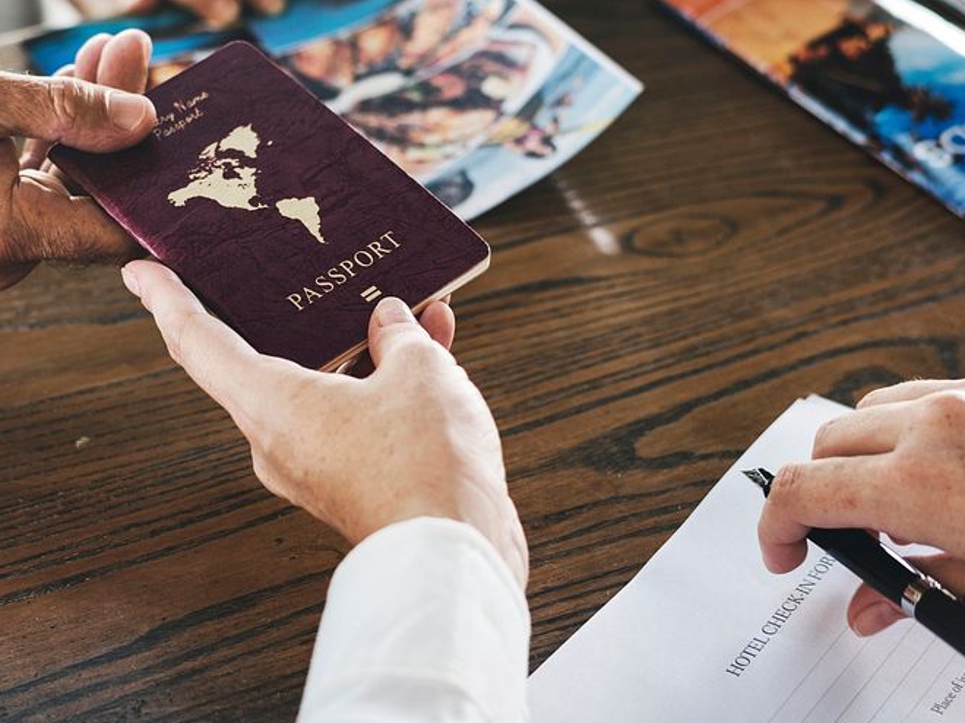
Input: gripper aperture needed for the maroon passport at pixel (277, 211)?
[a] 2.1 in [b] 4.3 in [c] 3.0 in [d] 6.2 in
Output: [c]
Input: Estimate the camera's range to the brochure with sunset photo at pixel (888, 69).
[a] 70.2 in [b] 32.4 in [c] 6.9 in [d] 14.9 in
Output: [b]
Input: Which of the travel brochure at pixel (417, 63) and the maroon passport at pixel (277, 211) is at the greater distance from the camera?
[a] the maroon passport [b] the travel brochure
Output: [b]
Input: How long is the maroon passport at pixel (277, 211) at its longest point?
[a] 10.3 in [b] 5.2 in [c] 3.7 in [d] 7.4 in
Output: [b]
